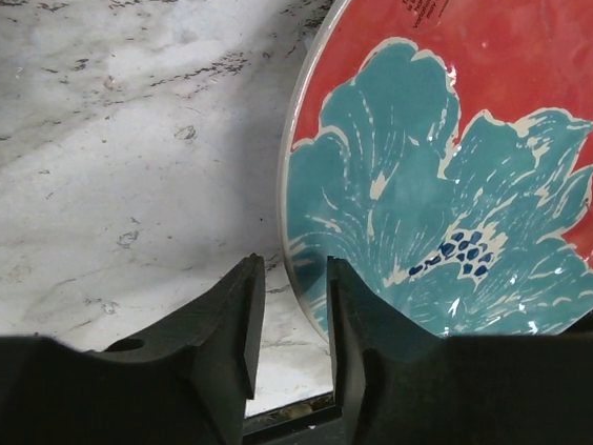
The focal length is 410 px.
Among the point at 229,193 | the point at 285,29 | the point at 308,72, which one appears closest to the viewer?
the point at 308,72

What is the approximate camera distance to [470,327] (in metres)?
0.21

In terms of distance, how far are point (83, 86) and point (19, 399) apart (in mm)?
117

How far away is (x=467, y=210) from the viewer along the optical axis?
18.0cm

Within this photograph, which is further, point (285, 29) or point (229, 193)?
point (229, 193)

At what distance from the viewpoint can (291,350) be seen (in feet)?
0.66

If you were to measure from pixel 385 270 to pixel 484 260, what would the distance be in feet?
0.19

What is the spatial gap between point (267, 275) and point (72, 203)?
79 millimetres

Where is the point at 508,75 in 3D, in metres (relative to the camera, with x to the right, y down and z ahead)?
(0.082, -0.057, 0.154)

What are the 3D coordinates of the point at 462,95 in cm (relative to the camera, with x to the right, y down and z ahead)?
(6.3, -4.8, 15.2)

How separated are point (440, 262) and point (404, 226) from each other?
3.2cm

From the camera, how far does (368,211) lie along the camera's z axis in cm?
16.0

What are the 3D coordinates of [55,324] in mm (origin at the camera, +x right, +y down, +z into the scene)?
(-91, 39, 159)

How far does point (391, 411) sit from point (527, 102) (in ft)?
0.52

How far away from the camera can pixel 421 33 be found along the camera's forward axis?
131 millimetres

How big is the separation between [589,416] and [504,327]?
20.8 centimetres

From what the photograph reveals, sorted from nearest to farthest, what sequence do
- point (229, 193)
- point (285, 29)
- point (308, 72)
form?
point (308, 72) → point (285, 29) → point (229, 193)

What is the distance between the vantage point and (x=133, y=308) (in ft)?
0.54

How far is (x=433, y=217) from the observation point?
0.17 metres

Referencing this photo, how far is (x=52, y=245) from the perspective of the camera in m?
0.14

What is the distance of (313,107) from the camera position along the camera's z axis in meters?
0.12

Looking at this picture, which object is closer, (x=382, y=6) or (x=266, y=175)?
(x=382, y=6)

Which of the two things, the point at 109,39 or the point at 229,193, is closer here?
the point at 109,39
